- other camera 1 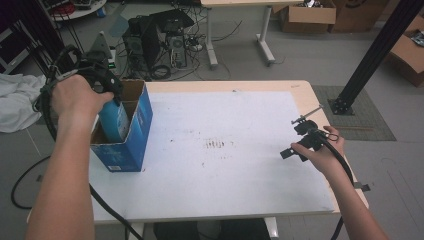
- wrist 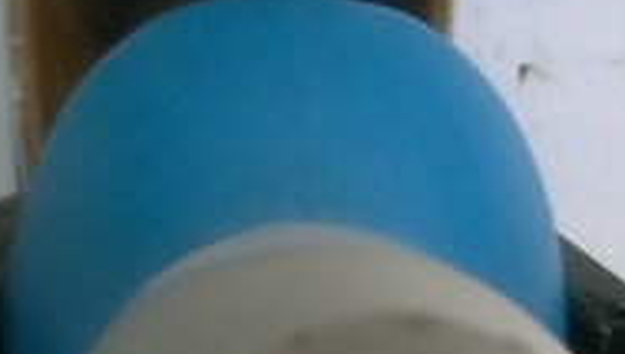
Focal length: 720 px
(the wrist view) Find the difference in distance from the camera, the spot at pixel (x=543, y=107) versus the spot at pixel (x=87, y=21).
117 millimeters.
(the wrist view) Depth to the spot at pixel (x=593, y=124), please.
348 millimeters.
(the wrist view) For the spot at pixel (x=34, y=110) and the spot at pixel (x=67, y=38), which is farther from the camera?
The spot at pixel (x=67, y=38).
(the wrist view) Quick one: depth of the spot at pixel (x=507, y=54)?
340 millimeters.
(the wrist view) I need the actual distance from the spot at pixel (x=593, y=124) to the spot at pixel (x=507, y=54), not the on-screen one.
50 millimeters.
